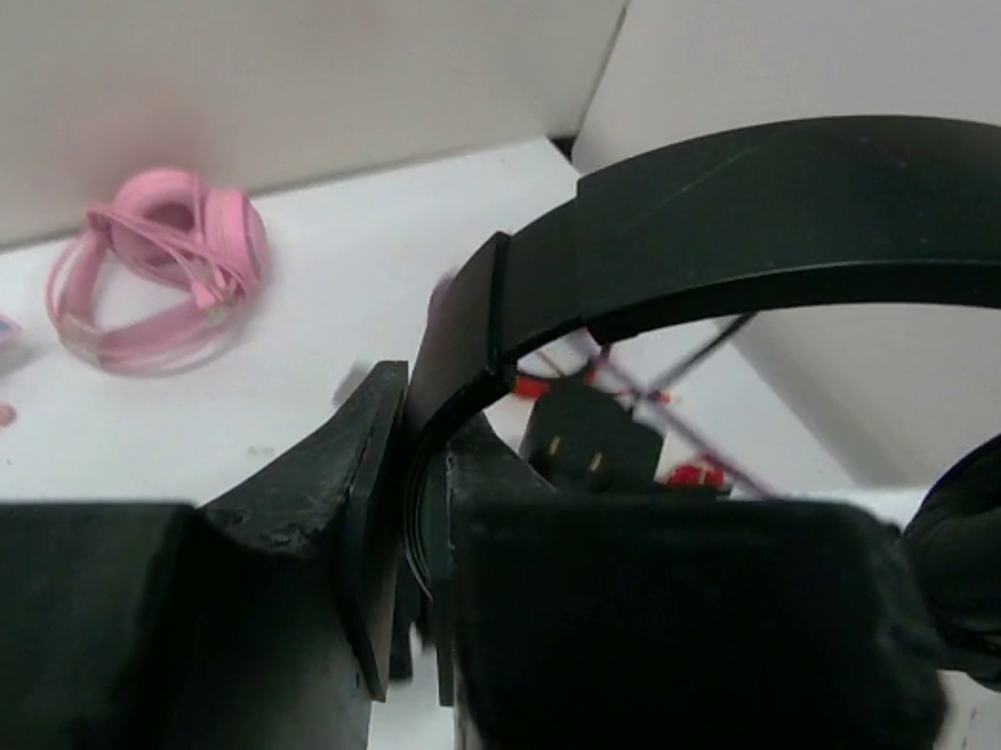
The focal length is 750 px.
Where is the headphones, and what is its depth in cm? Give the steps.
Pixel: (187, 236)
Endpoints: (100, 365), (209, 189)
Apparent size = √((209 − 100)² + (365 − 189)²) = 207 px
True size ≈ 19.4 cm
Distance from the camera = focal length × true size / apparent size = 750 × 19.4 / 207 = 70.3 cm
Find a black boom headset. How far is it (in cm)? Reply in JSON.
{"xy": [832, 209], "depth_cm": 6.9}
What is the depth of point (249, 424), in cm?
68.6
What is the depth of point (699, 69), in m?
0.873
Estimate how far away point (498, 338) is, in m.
0.090
